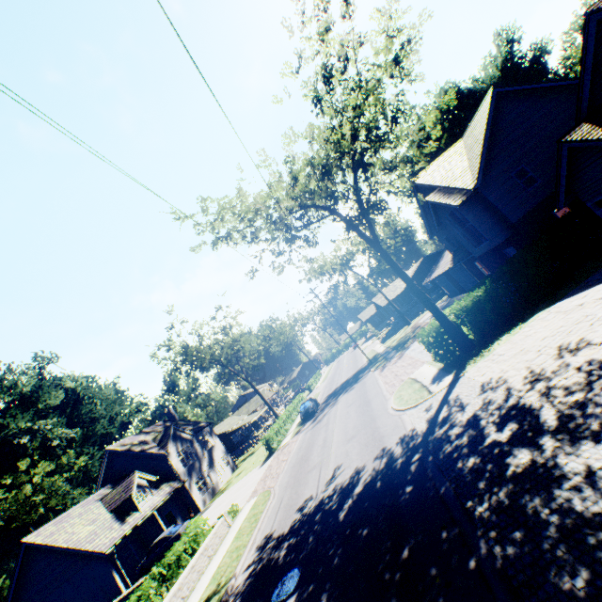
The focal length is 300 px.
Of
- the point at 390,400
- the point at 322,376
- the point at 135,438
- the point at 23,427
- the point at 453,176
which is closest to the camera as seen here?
the point at 390,400

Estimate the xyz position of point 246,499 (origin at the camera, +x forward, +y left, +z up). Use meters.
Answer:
(21.77, 3.91, -14.32)

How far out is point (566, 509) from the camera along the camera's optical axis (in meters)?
5.16

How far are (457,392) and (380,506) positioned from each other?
5.66 metres

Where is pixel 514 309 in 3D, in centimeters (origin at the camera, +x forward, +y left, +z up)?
(1625, -1155, -48)

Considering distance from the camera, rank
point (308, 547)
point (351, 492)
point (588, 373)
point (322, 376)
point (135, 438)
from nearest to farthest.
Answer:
1. point (588, 373)
2. point (308, 547)
3. point (351, 492)
4. point (135, 438)
5. point (322, 376)

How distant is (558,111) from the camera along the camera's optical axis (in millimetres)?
19781

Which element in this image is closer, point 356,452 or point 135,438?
point 356,452

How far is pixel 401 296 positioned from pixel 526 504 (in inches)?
2268

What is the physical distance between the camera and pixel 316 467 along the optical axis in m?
16.8

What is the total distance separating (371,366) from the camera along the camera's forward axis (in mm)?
34688

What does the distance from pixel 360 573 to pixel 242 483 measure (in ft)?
79.3

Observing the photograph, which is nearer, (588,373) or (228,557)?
(588,373)

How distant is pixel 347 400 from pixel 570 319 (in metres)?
19.2

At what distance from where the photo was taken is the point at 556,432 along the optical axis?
6867mm

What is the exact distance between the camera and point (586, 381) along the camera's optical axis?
7668 mm

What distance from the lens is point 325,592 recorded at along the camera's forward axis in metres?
7.63

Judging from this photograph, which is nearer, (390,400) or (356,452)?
(356,452)

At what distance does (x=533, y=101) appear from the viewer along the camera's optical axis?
20.1m

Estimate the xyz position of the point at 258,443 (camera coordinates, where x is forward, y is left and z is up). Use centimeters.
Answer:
(4703, 669, -2227)

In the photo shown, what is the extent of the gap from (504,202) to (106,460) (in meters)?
44.0

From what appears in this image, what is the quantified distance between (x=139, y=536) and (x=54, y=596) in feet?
19.6

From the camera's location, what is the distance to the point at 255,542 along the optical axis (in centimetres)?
1377
